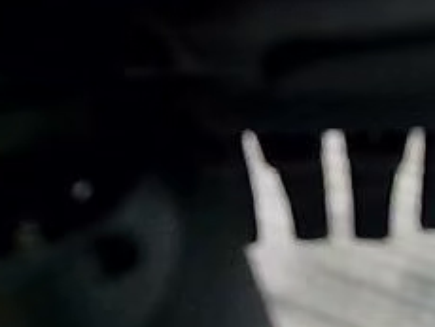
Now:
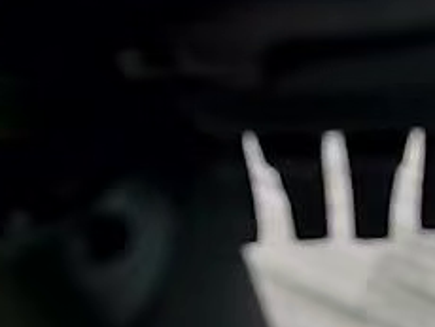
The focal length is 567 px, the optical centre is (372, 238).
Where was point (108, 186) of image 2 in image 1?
on the gripper
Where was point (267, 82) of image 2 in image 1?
on the gripper
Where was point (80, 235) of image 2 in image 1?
on the gripper
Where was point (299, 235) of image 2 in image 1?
on the gripper
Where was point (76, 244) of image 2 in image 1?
on the gripper
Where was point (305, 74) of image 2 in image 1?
on the gripper
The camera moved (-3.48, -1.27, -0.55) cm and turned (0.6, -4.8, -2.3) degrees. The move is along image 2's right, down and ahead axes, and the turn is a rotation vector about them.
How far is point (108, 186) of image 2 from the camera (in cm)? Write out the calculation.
Match in image 1: it moves with the camera, so can't triangulate
Depth ≈ 7.3 cm
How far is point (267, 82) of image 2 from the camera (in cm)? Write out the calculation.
Match in image 1: it moves with the camera, so can't triangulate
Depth ≈ 6.4 cm
